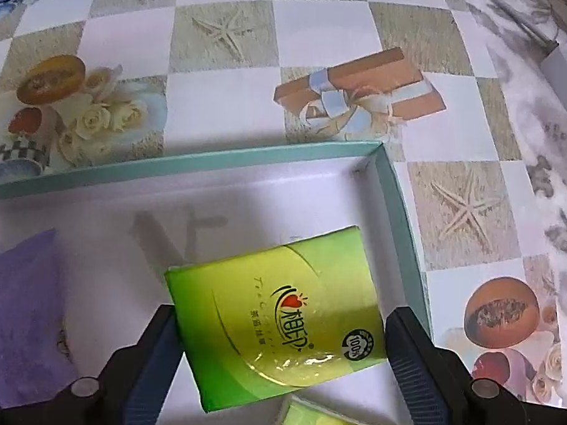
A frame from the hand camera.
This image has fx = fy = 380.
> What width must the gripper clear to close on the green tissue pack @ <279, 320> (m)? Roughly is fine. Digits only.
0.06
